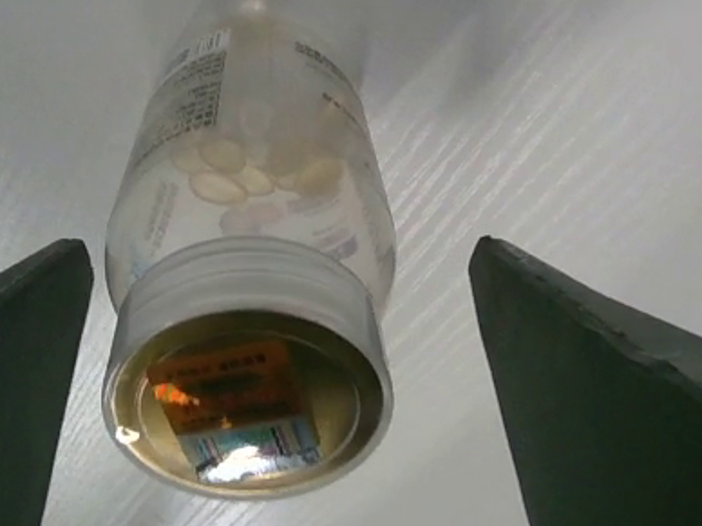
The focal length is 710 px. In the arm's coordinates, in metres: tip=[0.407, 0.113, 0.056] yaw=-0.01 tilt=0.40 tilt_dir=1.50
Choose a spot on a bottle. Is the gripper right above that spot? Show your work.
Bottle: pixel (250, 253)
Going straight down, the gripper lands at: (279, 252)
Offset right in the image ≈ -0.004 m
Offset up in the image ≈ 0.032 m
Image right, in the arm's axes = (cos(yaw), sin(yaw)) = (cos(-0.01), sin(-0.01)) = (1.000, -0.010)
Image up, in the arm's axes = (-sin(yaw), cos(yaw)) = (0.010, 1.000)
Move = offset right × image right + offset up × image up = -0.004 × (1.000, -0.010) + 0.032 × (0.010, 1.000) = (-0.004, 0.032) m
New position = tip + move = (0.407, 0.113) + (-0.004, 0.032) = (0.403, 0.145) m
Distance to move = √((-0.004)² + 0.032²) = 0.032 m
Lined up (within 0.02 m)? 0.032 ≥ 0.02, so no
